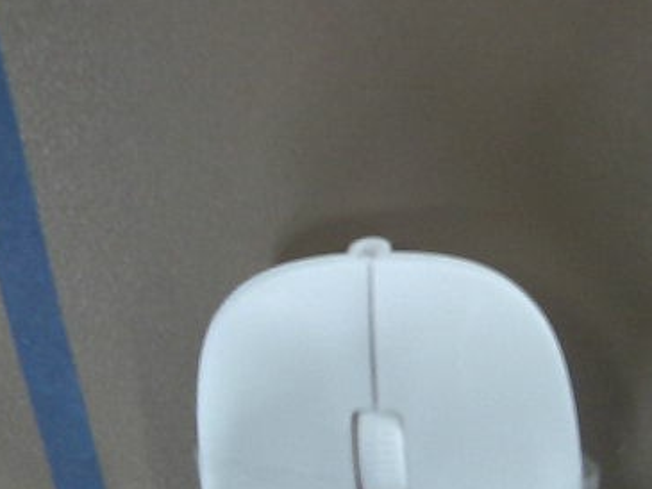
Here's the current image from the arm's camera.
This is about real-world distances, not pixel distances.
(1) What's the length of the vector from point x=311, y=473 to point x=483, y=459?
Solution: 2.6 cm.
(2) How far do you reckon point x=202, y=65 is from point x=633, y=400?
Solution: 9.1 cm.
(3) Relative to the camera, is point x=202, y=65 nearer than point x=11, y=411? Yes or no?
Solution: Yes.
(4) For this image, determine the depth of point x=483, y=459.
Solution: 12.4 cm.
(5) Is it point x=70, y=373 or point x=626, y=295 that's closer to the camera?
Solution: Point x=626, y=295.
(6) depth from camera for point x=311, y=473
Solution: 12.8 cm.
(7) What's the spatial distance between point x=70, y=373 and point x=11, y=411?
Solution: 1.7 cm.
